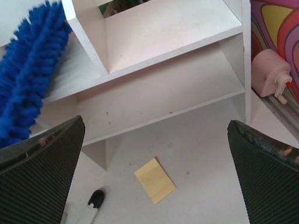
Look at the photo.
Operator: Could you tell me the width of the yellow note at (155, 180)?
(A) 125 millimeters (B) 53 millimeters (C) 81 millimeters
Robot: (B) 53 millimeters
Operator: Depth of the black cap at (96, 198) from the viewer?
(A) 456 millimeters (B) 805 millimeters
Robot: (A) 456 millimeters
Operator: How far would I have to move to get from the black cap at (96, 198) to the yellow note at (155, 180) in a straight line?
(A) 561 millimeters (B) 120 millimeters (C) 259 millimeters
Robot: (B) 120 millimeters
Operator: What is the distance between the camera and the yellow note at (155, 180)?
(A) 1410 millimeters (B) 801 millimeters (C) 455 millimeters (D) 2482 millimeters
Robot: (C) 455 millimeters
